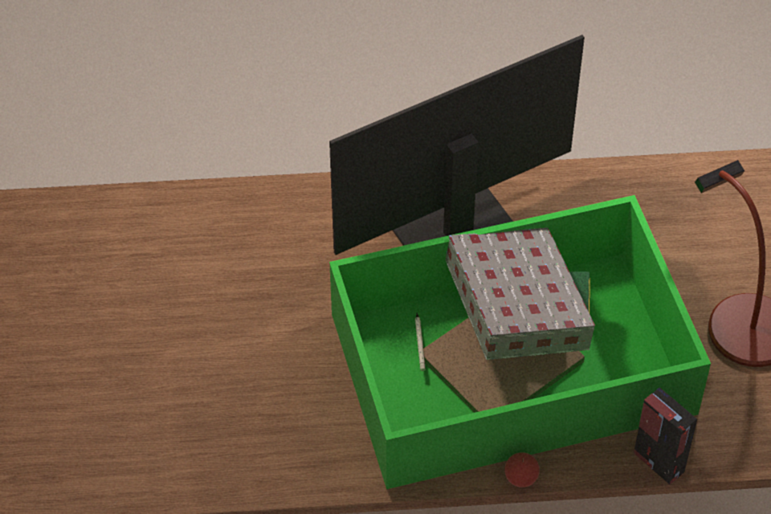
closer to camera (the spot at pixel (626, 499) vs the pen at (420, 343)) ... the pen at (420, 343)
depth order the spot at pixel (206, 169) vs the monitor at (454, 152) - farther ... the spot at pixel (206, 169)
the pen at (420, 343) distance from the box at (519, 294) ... 0.25 m
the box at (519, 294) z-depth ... 3.42 m
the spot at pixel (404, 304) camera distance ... 3.65 m
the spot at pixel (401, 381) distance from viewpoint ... 3.54 m
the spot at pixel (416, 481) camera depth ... 3.41 m
